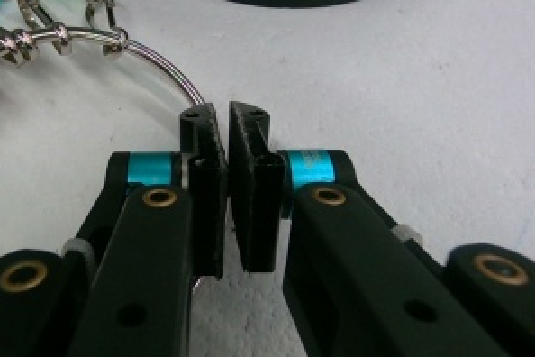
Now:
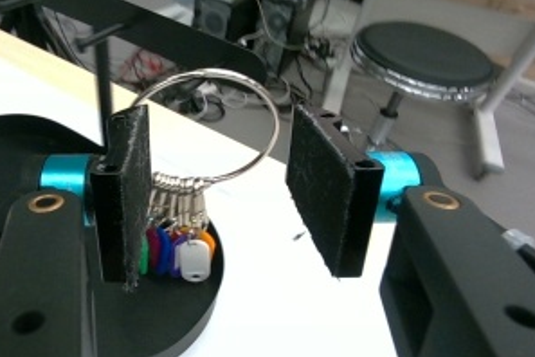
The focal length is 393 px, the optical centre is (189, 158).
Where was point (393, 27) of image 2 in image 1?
out of view
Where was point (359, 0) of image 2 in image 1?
out of view
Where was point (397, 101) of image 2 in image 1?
out of view
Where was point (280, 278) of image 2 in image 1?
out of view
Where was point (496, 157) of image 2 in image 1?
out of view
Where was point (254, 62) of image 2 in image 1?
out of view
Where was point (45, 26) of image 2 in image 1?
out of view
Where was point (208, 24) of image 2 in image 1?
out of view
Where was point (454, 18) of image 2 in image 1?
out of view
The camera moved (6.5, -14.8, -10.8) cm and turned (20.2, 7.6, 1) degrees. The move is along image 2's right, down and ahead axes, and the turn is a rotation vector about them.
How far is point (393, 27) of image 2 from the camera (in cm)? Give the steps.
In image 1: out of view, so can't triangulate
Depth by eye: about 98.3 cm
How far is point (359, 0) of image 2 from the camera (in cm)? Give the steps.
In image 1: out of view, so can't triangulate
Depth by eye: about 245.2 cm
